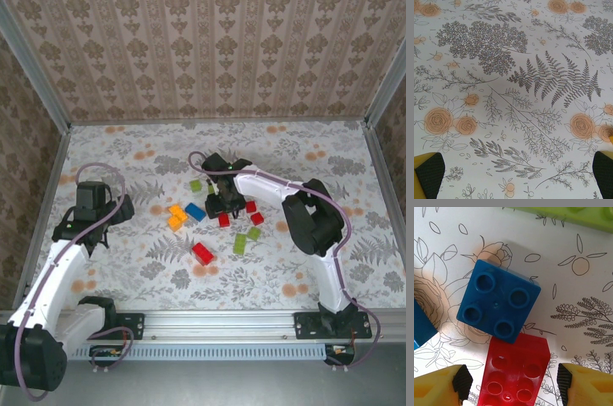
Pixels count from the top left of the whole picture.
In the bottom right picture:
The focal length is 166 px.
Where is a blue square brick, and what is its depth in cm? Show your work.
Location: (498, 306)
Edges: (466, 288), (527, 316)
Size in pixels = sqrt((527 - 466)^2 + (316 - 288)^2) = 67 px
Actual size ≈ 3.1 cm
Depth = focal length * actual size / size in pixels = 166 * 3.1 / 67 = 7.7 cm
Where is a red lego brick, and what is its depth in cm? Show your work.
Location: (515, 376)
Edges: (485, 368), (542, 380)
Size in pixels = sqrt((542 - 485)^2 + (380 - 368)^2) = 58 px
Actual size ≈ 3.2 cm
Depth = focal length * actual size / size in pixels = 166 * 3.2 / 58 = 9.2 cm
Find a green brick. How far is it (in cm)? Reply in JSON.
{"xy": [577, 214], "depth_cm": 7.4}
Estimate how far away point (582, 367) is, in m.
0.083
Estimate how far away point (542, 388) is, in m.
0.111
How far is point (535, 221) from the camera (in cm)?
8.3
